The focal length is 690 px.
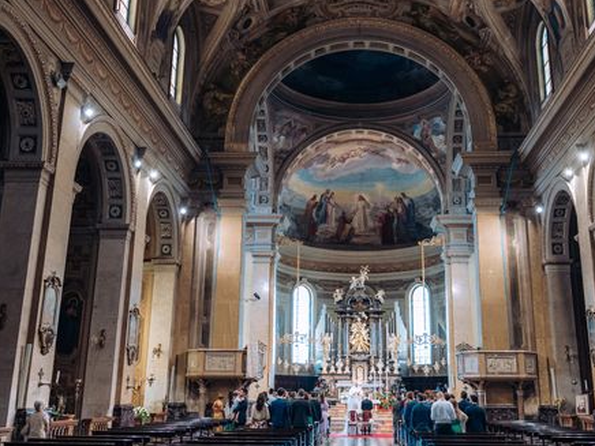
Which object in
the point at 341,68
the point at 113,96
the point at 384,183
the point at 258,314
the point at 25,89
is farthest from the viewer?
the point at 384,183

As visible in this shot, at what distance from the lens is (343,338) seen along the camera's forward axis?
118 ft

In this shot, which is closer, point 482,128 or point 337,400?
point 482,128

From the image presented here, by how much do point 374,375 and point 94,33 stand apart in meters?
23.2

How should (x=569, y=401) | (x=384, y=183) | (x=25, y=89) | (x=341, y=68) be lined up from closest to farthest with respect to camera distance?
(x=25, y=89) < (x=569, y=401) < (x=341, y=68) < (x=384, y=183)

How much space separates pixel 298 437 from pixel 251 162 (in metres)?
11.1

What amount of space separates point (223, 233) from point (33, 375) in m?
9.79

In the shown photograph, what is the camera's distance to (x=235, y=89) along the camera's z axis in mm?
21716

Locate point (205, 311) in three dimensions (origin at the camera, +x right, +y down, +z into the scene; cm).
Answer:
(-262, 253, 2018)

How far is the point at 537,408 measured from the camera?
18.4m

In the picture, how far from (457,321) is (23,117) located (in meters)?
16.2

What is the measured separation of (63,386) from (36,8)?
7.78 m

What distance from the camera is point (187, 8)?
783 inches

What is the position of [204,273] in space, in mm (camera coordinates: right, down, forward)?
(-2696, 1455, 20375)

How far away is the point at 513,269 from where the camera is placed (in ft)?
65.0

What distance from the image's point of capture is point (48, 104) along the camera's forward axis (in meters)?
11.7

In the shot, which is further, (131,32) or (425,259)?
(425,259)

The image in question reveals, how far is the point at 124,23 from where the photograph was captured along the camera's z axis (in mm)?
15351

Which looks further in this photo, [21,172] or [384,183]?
[384,183]

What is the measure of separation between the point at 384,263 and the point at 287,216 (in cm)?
597

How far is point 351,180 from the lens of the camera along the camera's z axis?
3592cm

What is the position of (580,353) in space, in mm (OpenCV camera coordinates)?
(7511, 3481, 17975)

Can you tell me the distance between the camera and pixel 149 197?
55.4ft
